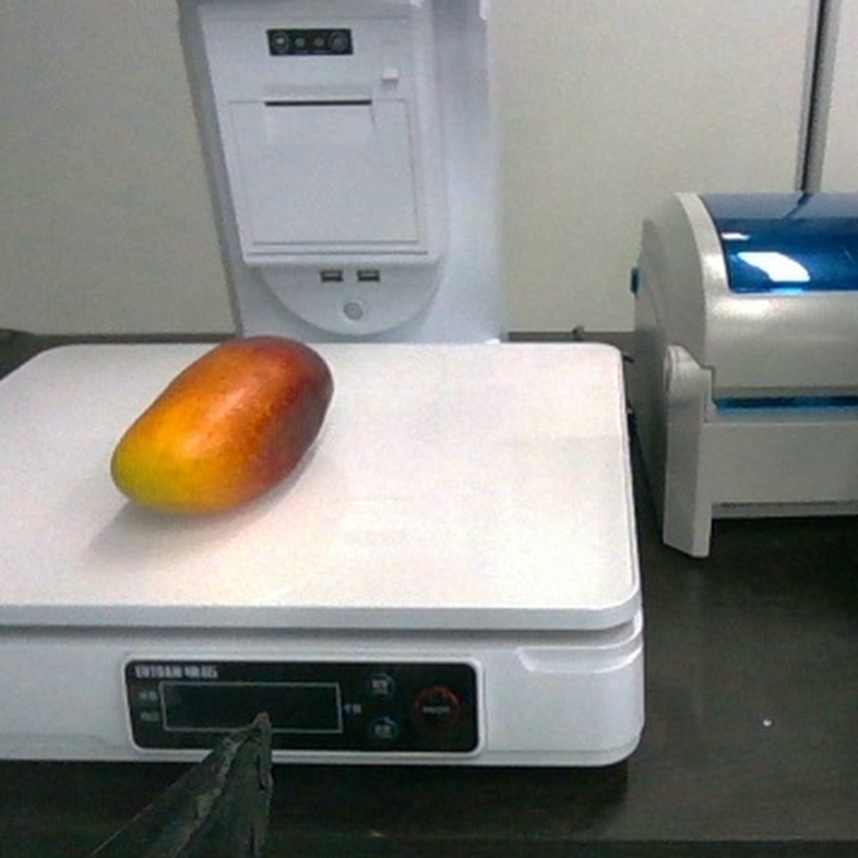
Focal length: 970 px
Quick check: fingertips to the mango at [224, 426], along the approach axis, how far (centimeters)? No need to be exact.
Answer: 27 centimeters
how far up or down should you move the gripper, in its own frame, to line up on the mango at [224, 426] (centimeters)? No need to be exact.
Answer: down 8 centimeters
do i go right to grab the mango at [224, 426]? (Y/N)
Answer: N
